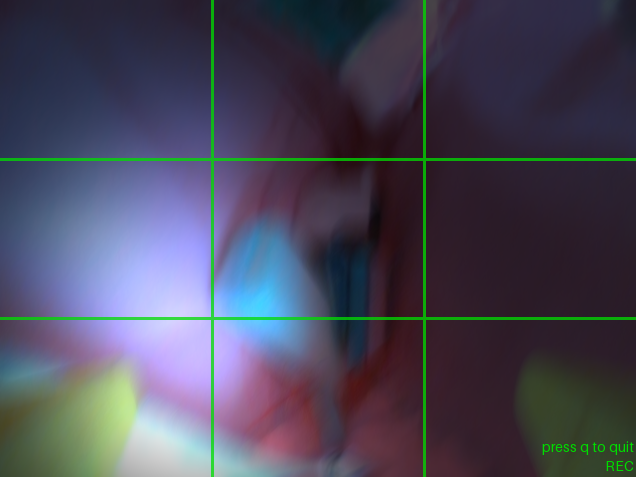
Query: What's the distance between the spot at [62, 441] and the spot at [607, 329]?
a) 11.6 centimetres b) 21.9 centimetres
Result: b
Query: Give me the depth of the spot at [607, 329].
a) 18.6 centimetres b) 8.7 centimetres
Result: a
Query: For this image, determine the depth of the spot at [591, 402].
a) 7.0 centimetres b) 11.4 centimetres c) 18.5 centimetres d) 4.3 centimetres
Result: a
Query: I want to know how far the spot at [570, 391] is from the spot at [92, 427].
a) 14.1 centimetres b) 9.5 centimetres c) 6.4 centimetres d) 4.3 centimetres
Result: b
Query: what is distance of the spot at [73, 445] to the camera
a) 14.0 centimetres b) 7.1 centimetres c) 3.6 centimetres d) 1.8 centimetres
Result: b
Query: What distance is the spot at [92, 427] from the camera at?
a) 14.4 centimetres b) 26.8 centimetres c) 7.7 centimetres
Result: c
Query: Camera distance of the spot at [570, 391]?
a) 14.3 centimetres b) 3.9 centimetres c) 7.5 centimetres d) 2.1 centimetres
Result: c
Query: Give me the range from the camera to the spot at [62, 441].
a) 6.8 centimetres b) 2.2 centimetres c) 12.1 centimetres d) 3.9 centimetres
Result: a
